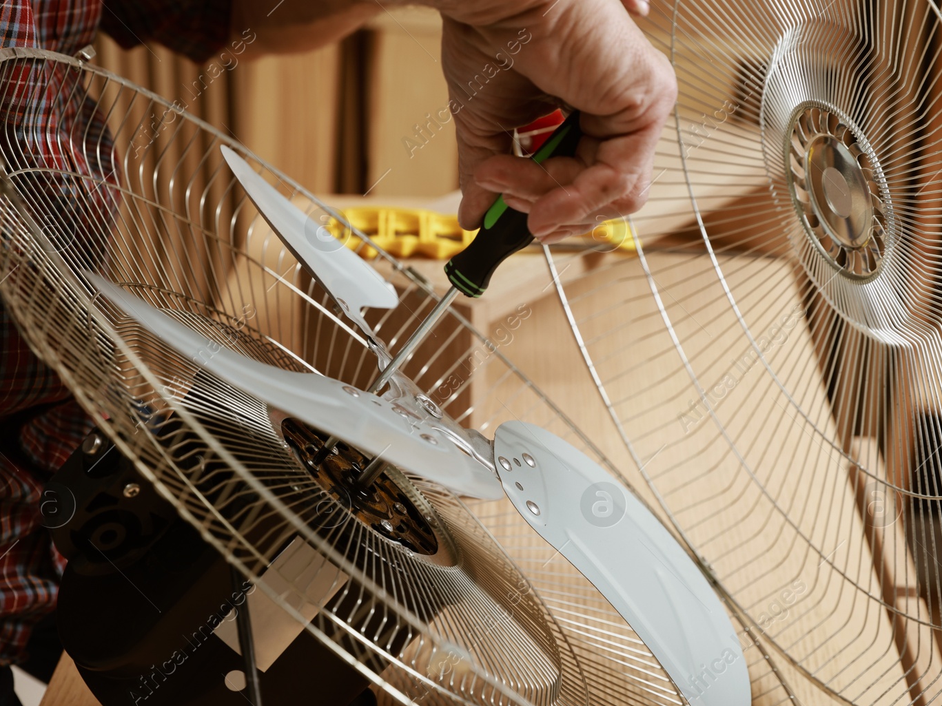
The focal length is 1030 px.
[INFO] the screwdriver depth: 0.503 meters.
